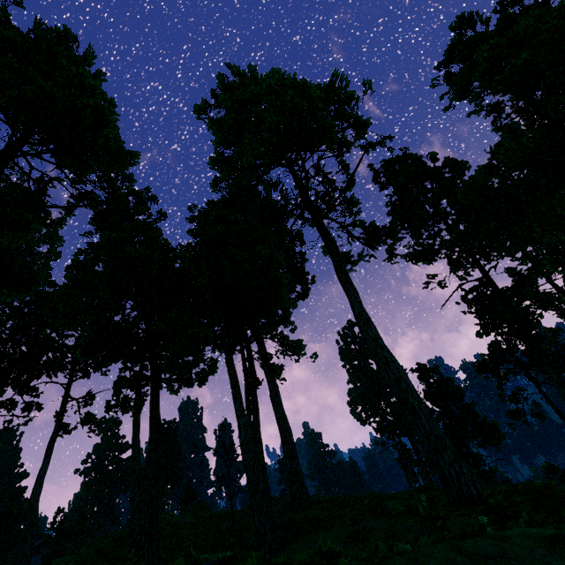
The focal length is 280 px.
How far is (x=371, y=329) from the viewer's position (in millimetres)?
15836

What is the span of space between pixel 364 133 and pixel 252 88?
1058 cm

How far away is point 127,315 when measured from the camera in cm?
1883

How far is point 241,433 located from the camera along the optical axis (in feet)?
39.1

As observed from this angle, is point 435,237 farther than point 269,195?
No

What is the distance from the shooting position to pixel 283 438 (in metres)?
21.7

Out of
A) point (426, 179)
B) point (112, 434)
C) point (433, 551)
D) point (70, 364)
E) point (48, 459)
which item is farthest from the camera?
point (112, 434)

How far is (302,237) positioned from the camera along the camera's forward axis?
33938mm

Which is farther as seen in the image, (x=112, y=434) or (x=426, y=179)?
(x=112, y=434)

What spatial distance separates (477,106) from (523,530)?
3082cm

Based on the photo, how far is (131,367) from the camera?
133ft

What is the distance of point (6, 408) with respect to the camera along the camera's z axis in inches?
1006

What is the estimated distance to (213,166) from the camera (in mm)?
22344

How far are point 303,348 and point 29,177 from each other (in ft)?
60.3

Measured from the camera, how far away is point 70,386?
28781mm

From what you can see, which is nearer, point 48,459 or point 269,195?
point 48,459

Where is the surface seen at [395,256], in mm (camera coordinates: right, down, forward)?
(10064, -2310, 25062)

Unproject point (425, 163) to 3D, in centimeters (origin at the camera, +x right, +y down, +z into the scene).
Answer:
(1596, -1321, 3144)

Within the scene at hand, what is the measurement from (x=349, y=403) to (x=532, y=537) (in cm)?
5940

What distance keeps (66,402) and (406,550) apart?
3359 cm

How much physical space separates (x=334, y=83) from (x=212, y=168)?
1092 centimetres

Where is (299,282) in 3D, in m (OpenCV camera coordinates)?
(1.90, 0.05, 31.19)

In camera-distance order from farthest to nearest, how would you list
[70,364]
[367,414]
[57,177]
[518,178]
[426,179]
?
[367,414] > [70,364] > [426,179] > [518,178] > [57,177]
